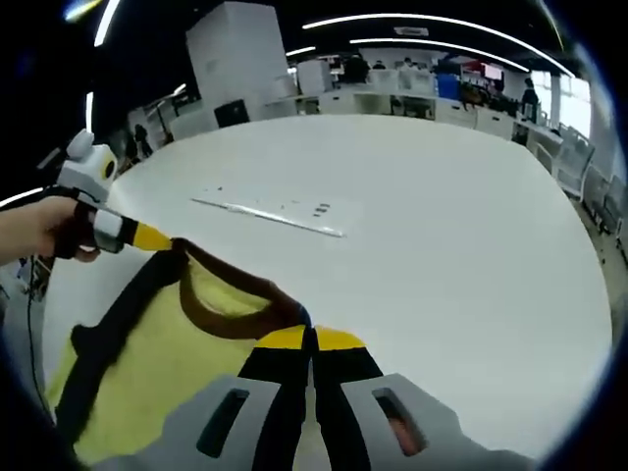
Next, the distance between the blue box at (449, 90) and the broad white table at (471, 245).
~204.2 centimetres

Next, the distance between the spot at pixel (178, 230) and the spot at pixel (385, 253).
~28.1 centimetres

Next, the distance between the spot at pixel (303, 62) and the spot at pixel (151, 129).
~535.7 centimetres

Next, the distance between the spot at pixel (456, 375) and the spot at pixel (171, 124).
~229.8 centimetres

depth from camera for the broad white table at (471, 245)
~15.9 centimetres

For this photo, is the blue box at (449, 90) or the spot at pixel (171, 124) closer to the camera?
the blue box at (449, 90)

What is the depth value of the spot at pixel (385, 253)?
~17.5 centimetres

